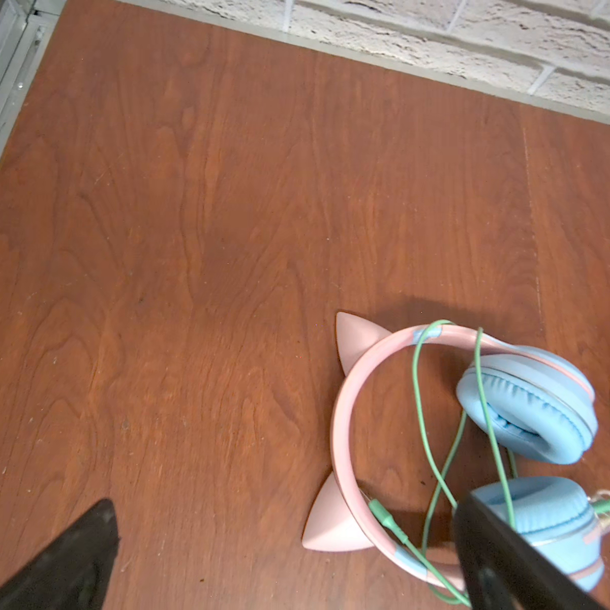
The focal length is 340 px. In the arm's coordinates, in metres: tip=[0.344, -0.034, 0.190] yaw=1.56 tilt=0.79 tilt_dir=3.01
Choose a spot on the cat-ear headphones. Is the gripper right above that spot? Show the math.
Cat-ear headphones: at (538, 395)
Going straight down, the gripper lands at: (255, 466)
Offset right in the image ≈ 0.180 m
Offset up in the image ≈ 0.043 m
Image right, in the arm's axes = (cos(yaw), sin(yaw)) = (cos(1.56), sin(1.56)) = (0.011, 1.000)
Image up, in the arm's axes = (-sin(yaw), cos(yaw)) = (-1.000, 0.011)
Move = offset right * image right + offset up * image up = 0.180 * (0.011, 1.000) + 0.043 * (-1.000, 0.011) = (-0.041, 0.180) m
New position = tip + move = (0.344, -0.034) + (-0.041, 0.180) = (0.303, 0.146) m
Distance to move = sqrt((-0.041)^2 + 0.180^2) = 0.185 m
Lined up (within 0.02 m)? 0.185 >= 0.02, so no
